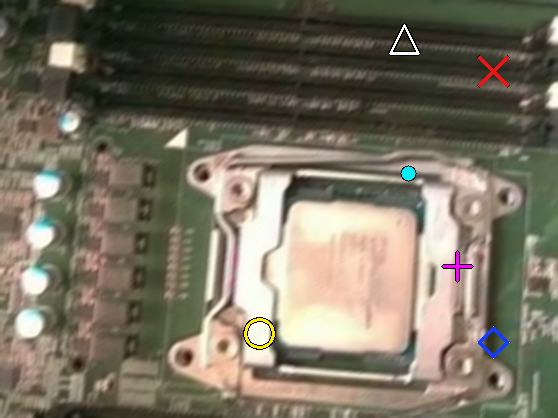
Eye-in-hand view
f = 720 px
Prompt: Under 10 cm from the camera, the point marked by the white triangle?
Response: no

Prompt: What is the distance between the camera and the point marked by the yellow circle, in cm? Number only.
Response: 21.3

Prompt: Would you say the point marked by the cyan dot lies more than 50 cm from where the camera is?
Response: no

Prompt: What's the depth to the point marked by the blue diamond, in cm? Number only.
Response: 21.4

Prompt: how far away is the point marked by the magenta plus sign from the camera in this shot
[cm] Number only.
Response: 21.0

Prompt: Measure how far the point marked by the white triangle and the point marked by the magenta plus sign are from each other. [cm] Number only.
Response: 7.2

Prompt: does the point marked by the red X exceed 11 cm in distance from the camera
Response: yes

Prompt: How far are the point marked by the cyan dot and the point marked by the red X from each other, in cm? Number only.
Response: 4.1

